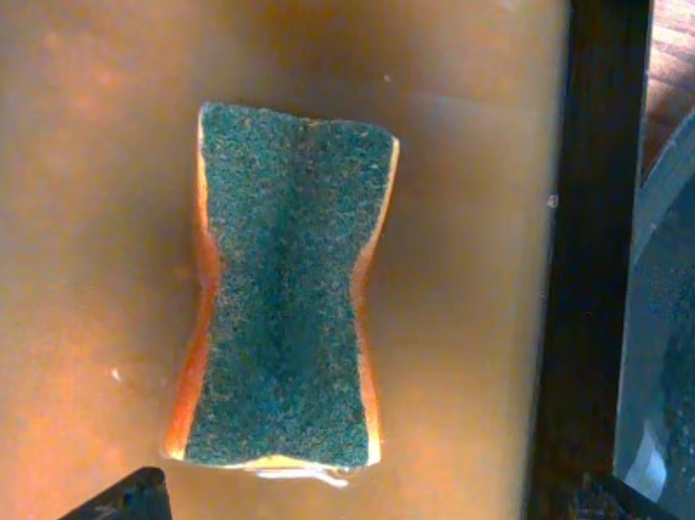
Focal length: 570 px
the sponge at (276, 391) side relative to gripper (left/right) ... Left
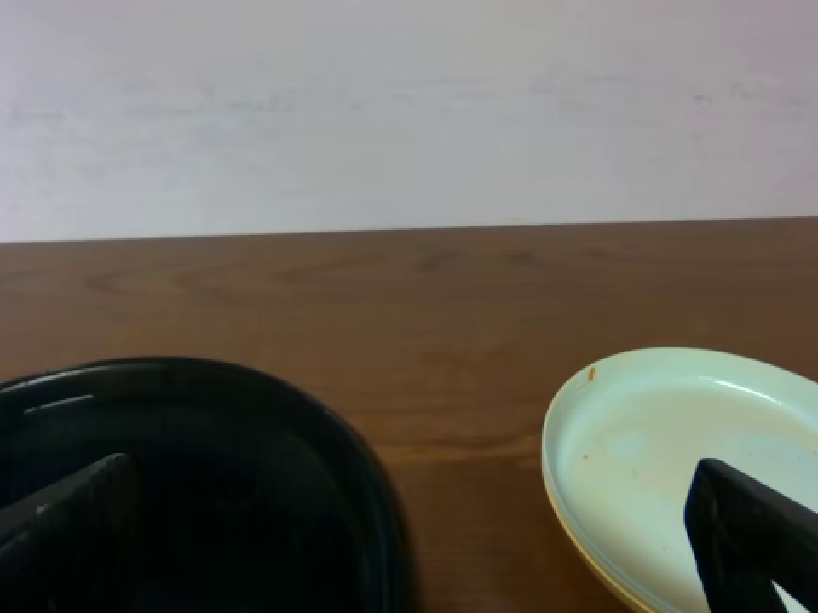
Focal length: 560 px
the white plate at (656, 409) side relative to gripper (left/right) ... Right
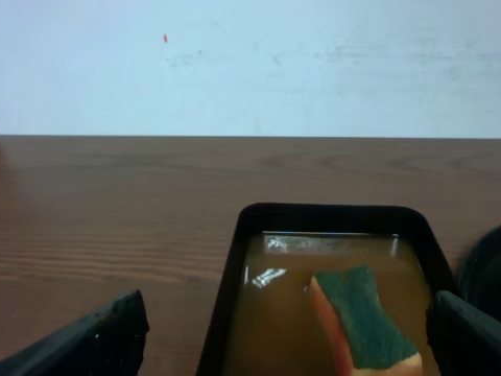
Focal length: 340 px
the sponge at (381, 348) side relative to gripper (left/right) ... Right
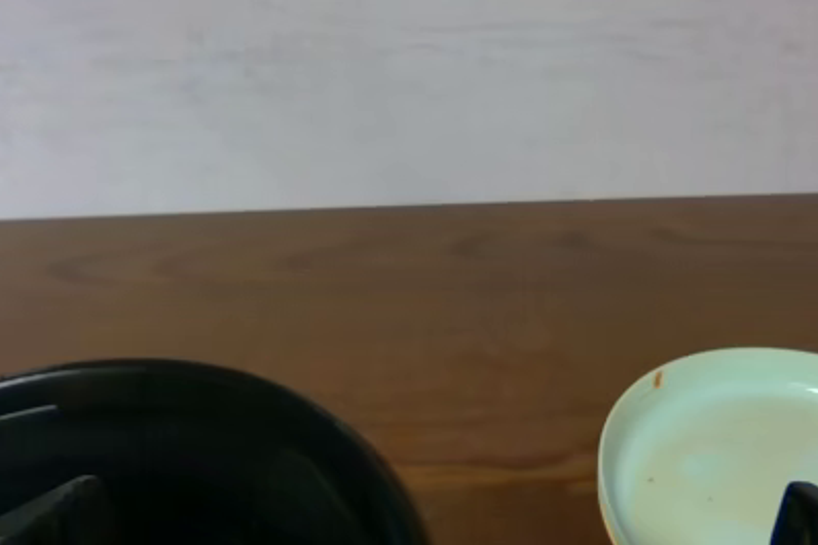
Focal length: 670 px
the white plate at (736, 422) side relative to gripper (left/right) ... Right
